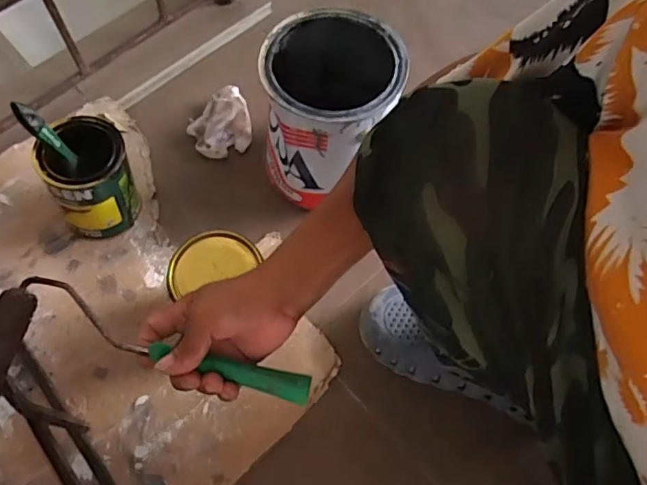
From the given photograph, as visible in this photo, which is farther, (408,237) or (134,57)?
(134,57)

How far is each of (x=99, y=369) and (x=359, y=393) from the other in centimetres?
31.8

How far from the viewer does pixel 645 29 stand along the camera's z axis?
0.792 ft

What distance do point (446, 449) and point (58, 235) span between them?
56.3 cm

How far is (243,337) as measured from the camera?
0.434 m

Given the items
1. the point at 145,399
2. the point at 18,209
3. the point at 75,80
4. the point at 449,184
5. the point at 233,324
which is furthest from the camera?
the point at 75,80

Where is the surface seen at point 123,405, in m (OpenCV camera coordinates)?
(-0.236, 0.192, 0.616)

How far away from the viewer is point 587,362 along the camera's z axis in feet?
1.085

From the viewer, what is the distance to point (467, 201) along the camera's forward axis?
26.4 cm

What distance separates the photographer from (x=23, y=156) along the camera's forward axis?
747 millimetres

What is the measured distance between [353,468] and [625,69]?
529 mm

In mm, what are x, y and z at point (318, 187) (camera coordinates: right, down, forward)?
(-7, -73, 702)

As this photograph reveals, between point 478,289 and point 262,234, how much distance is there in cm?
46.6

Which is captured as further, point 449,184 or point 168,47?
point 168,47

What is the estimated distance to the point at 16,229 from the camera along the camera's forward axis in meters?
0.707

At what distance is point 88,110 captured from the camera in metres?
0.799

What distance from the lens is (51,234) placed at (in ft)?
2.302

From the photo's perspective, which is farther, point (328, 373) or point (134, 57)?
point (134, 57)

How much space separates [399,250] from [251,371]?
0.193 meters

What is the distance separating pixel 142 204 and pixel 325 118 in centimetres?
29.8

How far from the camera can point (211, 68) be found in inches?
34.59

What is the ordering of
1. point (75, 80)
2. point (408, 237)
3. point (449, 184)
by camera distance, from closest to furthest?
point (449, 184), point (408, 237), point (75, 80)

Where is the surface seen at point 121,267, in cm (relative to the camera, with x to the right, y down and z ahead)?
(-27.0, 3.4, 69.7)
